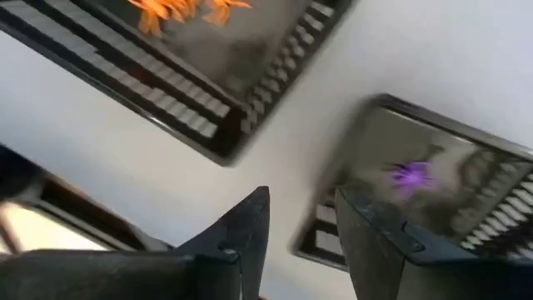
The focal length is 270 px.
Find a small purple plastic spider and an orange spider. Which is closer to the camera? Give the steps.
Small purple plastic spider: at (410, 174), depth ≈ 18.9 cm
Orange spider: at (219, 17), depth ≈ 15.5 cm
Compare the depths: 15.5 < 18.9
Answer: orange spider
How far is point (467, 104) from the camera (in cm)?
16.8
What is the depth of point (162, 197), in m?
0.202
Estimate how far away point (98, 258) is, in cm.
3.6
